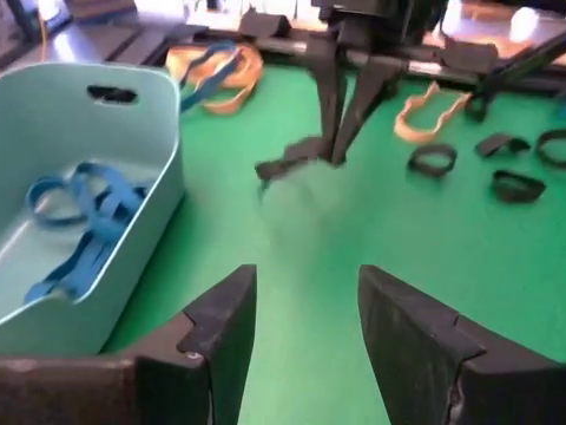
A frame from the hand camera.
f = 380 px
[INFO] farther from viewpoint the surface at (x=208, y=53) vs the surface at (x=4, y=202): The surface at (x=208, y=53).
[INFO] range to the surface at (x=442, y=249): 36.1 centimetres.
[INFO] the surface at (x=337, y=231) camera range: 37.6 centimetres.
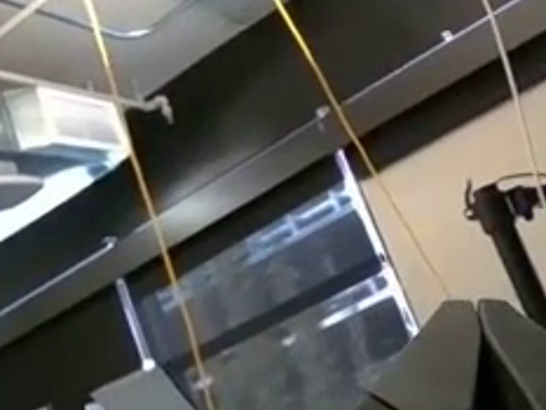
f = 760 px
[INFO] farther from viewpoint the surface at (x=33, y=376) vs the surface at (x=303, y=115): The surface at (x=33, y=376).
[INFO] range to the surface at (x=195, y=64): 378.9 centimetres.
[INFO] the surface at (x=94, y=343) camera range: 407.3 centimetres.
